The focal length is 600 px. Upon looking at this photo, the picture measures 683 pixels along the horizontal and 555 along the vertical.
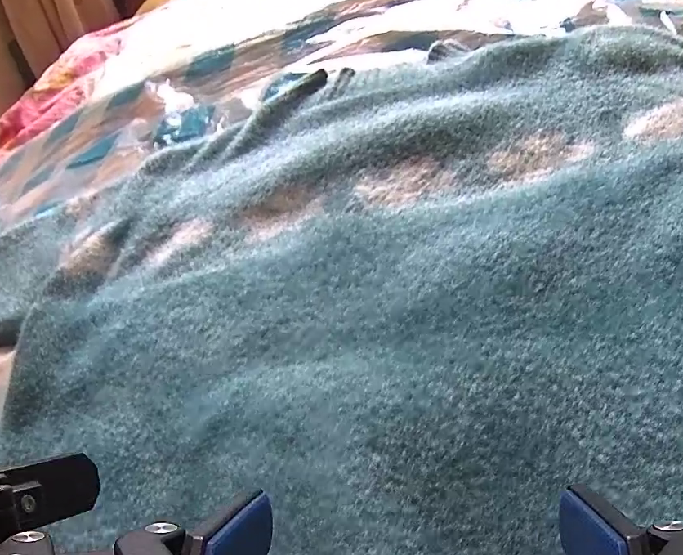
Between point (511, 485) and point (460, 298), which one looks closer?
point (511, 485)

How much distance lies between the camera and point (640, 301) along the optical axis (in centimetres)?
20.4

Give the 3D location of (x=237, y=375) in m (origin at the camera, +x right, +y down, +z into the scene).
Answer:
(-0.046, 0.042, 0.264)

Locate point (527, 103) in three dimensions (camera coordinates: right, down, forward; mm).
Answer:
(106, -105, 338)

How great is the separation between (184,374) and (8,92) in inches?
99.72

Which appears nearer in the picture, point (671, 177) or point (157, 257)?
point (671, 177)

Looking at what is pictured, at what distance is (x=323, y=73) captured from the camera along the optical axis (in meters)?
0.475

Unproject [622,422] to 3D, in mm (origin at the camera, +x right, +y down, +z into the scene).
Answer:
(88, 45, 174)

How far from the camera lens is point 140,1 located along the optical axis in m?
2.190

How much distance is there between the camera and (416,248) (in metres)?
0.282

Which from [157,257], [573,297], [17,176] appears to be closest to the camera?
[573,297]

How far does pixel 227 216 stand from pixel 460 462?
231 mm

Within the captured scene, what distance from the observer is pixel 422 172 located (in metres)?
0.334

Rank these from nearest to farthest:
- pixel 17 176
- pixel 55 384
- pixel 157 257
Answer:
pixel 55 384 < pixel 157 257 < pixel 17 176

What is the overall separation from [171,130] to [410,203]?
33.0 cm

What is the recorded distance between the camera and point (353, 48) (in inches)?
21.21

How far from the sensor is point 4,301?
0.408 meters

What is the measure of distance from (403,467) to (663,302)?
0.110m

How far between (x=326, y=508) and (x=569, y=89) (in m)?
0.280

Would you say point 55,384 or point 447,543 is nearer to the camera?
point 447,543

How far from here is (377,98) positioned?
1.327 feet

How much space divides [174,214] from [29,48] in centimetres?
234.1

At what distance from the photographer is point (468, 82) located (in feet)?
1.277
